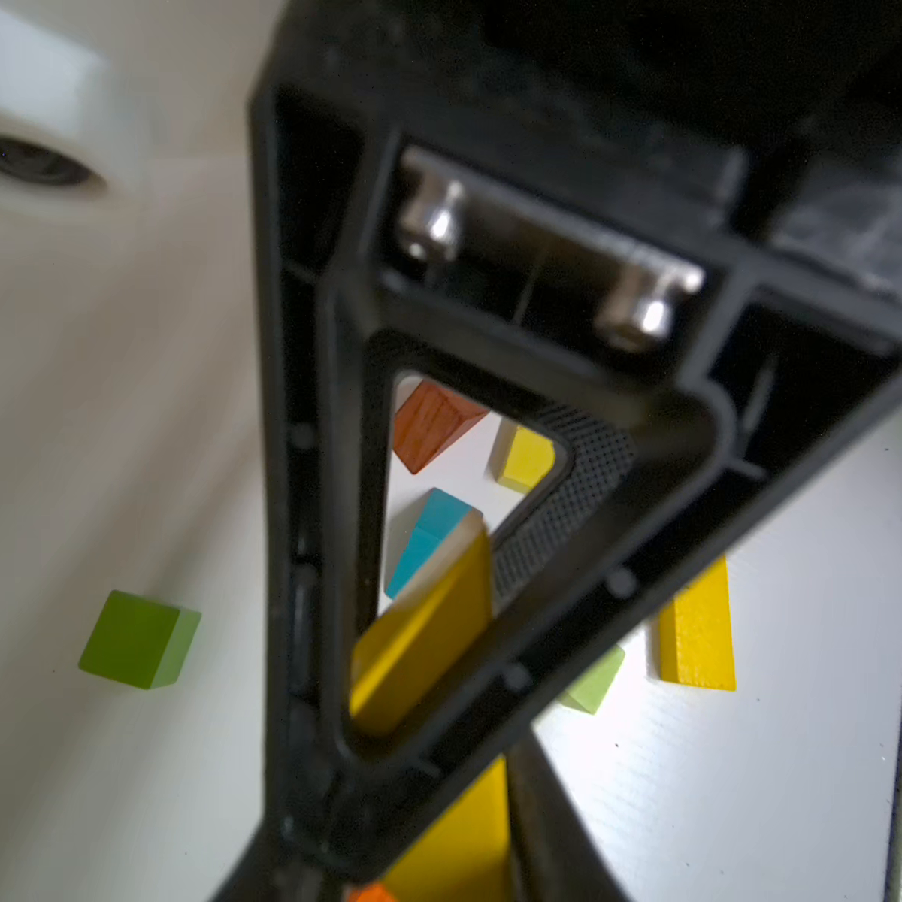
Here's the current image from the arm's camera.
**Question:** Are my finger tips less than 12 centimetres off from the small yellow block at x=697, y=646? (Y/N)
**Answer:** N

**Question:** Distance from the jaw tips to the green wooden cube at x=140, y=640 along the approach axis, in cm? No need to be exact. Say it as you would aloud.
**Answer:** Nine centimetres

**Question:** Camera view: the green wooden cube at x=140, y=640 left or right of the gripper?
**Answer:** Left

